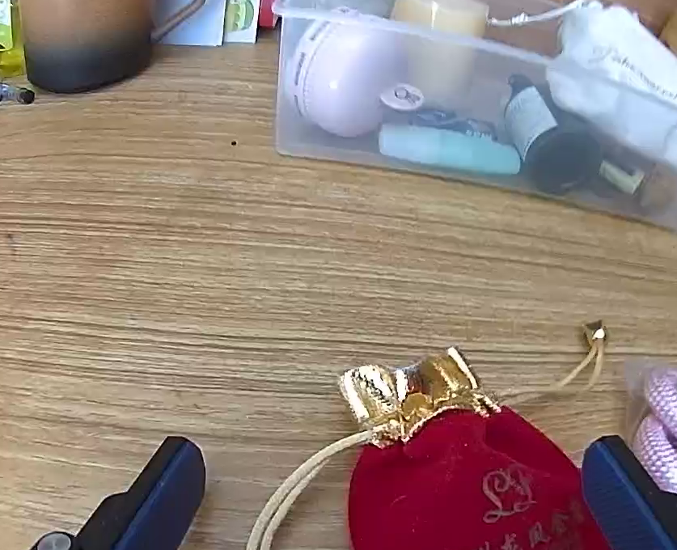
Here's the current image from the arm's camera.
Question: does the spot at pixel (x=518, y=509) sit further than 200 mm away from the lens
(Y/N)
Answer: N.

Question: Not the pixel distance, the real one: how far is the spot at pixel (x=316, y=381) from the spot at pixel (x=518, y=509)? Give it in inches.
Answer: 2.8

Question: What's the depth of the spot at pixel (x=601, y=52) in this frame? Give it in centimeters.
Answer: 21.3

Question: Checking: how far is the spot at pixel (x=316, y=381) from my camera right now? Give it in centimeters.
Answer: 15.1

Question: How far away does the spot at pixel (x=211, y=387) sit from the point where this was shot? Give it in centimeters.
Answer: 14.4

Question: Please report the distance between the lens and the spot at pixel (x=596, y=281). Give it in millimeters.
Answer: 204

